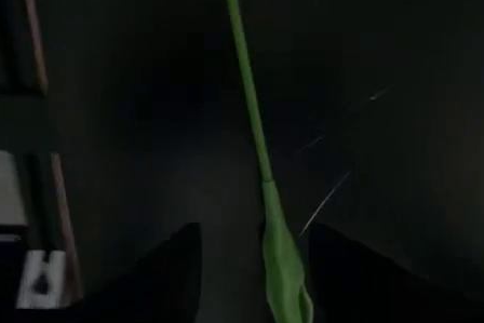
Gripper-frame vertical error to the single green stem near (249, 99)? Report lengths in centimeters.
up 3.4 cm
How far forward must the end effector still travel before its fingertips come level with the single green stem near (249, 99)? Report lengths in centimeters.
5.3 cm
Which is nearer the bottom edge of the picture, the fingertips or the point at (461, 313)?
the point at (461, 313)
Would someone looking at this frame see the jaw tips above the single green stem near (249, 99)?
no
